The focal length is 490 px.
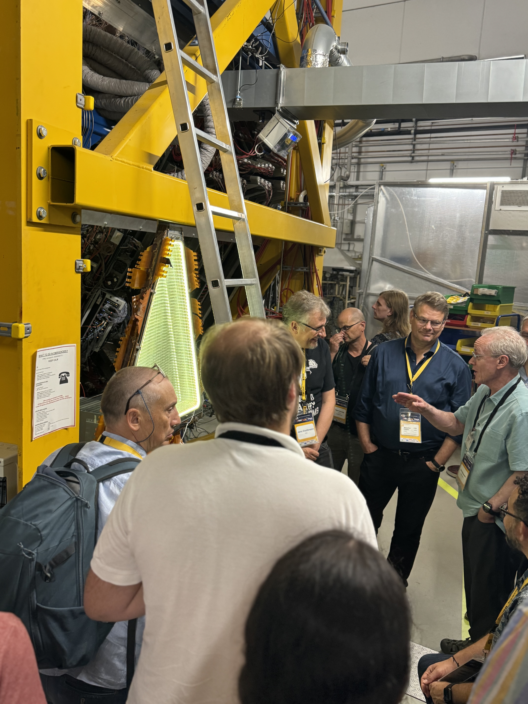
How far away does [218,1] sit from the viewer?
10.4ft

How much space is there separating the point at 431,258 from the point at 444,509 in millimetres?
3737

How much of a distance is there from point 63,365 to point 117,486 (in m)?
0.53

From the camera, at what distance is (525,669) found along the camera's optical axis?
717mm

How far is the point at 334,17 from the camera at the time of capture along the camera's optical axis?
174 inches

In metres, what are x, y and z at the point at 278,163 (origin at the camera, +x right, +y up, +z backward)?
(0.12, 1.51, -3.94)

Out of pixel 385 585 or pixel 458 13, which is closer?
pixel 385 585

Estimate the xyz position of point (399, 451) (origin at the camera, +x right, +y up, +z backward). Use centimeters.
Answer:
(81, -59, -294)

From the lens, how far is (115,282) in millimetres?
3350

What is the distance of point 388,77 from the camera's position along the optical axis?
9.43 ft

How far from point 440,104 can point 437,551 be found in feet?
10.1

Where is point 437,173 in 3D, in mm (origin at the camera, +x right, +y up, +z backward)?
(3673, 3764, -10422)

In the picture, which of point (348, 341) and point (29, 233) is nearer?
point (29, 233)

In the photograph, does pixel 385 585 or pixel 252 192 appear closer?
pixel 385 585

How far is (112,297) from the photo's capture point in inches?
125

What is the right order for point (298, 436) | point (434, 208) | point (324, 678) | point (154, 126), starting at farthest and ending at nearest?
point (434, 208) > point (298, 436) > point (154, 126) > point (324, 678)

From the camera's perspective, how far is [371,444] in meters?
3.06

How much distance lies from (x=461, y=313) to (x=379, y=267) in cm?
156

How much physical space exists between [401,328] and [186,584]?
3.23 metres

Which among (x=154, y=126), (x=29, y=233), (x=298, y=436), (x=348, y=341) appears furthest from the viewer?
(x=348, y=341)

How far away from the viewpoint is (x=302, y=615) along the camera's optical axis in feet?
2.13

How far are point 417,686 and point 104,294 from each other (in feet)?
9.25

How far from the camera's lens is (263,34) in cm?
338
